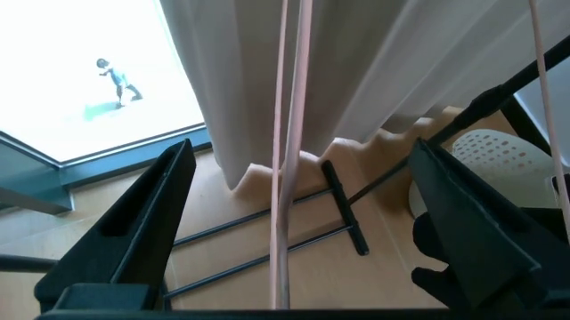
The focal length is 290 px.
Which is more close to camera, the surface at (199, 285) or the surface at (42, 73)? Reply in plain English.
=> Of the surface at (199, 285) and the surface at (42, 73), the shallower in depth is the surface at (42, 73).
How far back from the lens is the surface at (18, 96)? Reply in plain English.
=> Relative to the camera, the surface at (18, 96) sits at a depth of 73.2 centimeters.
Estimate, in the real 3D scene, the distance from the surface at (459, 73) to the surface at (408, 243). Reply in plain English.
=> A string stretched from the surface at (459, 73) to the surface at (408, 243) would measure 67.3 centimeters.
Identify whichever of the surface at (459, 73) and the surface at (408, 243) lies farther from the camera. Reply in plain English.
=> Comparing the surface at (459, 73) with the surface at (408, 243), the object at greater depth is the surface at (408, 243).
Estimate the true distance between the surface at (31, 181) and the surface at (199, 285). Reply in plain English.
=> The straight-line distance between the surface at (31, 181) and the surface at (199, 285) is 63.2 centimeters.
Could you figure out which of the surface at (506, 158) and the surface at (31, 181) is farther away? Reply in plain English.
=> Seen from the camera, of the surface at (506, 158) and the surface at (31, 181) the further one is the surface at (506, 158).
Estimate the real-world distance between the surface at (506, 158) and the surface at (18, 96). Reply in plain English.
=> Taking depth into account, the surface at (506, 158) and the surface at (18, 96) are 158.1 centimeters apart.
